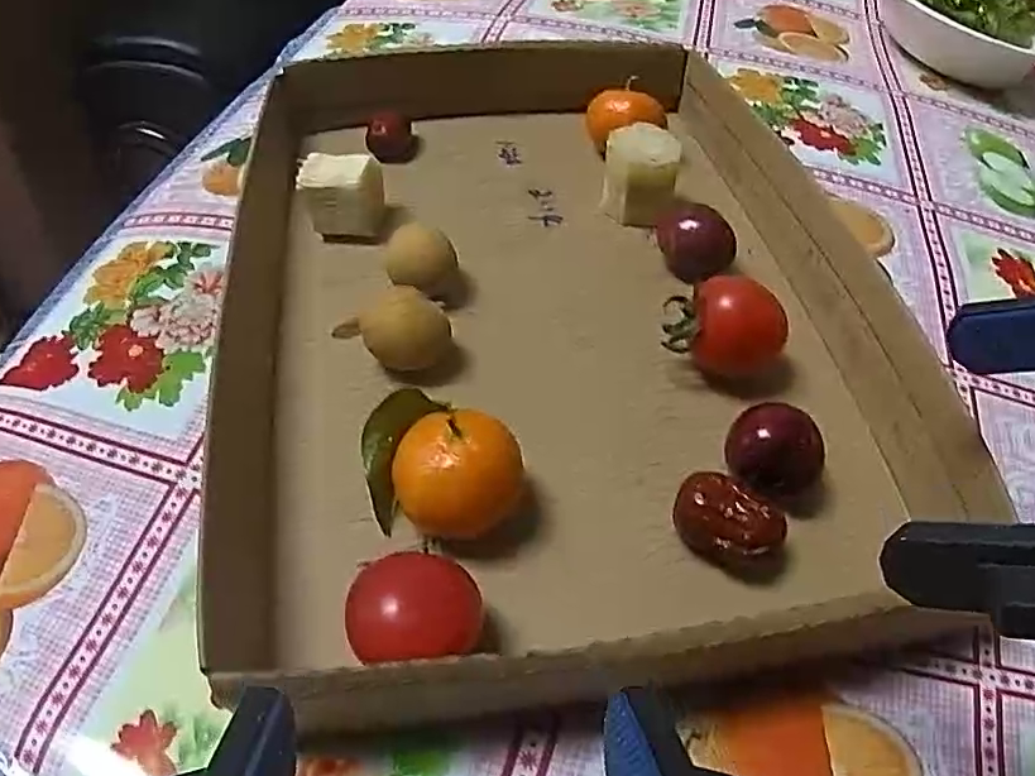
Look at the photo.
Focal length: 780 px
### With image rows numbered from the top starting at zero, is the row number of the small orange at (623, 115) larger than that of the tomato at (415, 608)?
no

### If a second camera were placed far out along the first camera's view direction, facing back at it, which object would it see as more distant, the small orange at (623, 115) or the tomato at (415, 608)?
the tomato

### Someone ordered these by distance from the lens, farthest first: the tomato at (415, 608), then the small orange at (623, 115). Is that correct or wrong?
wrong

